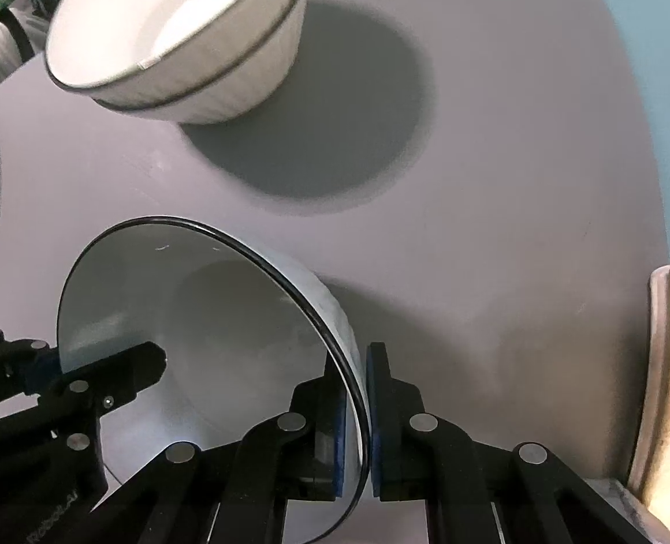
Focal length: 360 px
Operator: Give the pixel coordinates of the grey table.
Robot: column 513, row 236
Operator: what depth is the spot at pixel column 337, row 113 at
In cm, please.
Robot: 17.3
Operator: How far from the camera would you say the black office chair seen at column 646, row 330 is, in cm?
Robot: no black office chair in this image
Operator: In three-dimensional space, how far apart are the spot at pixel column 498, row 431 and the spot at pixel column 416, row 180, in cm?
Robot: 14.9
